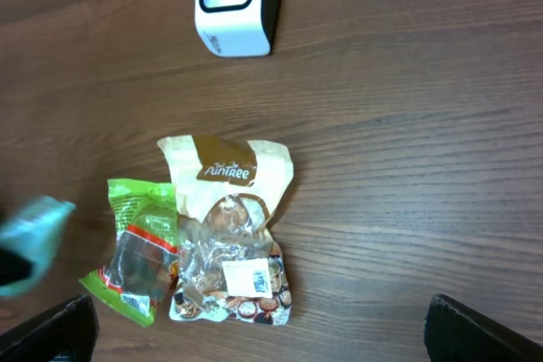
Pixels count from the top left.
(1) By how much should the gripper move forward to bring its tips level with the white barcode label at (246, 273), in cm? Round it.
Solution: 21 centimeters.
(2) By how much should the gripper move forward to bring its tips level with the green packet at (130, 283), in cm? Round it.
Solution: 24 centimeters.
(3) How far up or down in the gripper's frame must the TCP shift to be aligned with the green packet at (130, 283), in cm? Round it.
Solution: Go 19 centimeters down.
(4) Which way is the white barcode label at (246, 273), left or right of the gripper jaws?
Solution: Left.
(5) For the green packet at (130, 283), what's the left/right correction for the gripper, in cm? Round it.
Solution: Left 15 centimeters.
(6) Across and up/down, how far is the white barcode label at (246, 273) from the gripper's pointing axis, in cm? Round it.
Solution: Left 1 centimeter, down 15 centimeters.
